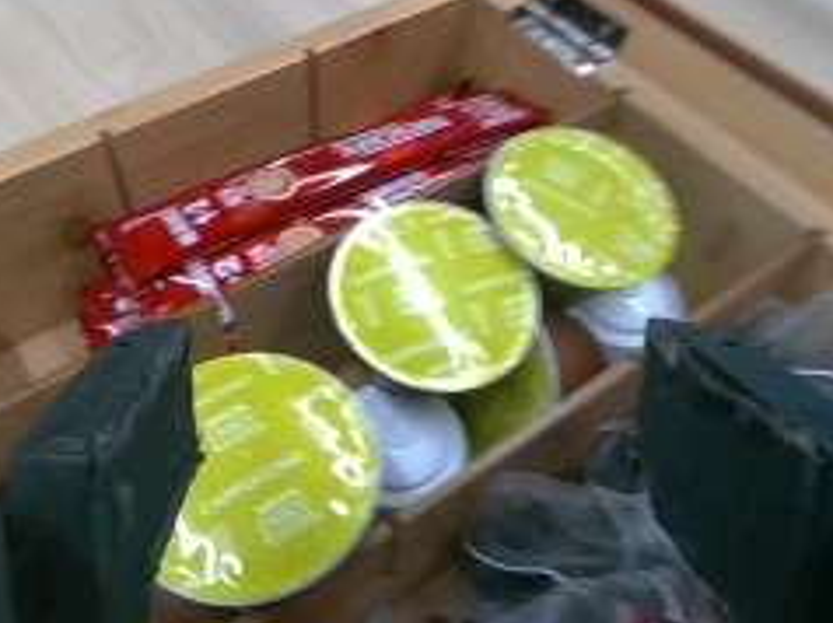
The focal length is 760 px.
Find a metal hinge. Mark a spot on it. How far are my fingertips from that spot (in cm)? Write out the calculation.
Where the fingertips would meet: at (408, 362), depth ≈ 11.2 cm
Metal hinge: at (558, 19), depth ≈ 25.3 cm
Forward = object depth - fingertip depth = 25.3 - 11.2 = 14.1 cm
Right of the fingertips ≈ 6.1 cm
Down from the fingertips ≈ -10.6 cm
Distance = sqrt(forward^2 + right^2 + down^2) = sqrt(14.1^2 + 6.1^2 + (-10.6)^2) = 18.7 cm
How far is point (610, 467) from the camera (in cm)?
20.2
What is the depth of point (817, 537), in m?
0.06
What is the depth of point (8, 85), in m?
0.35
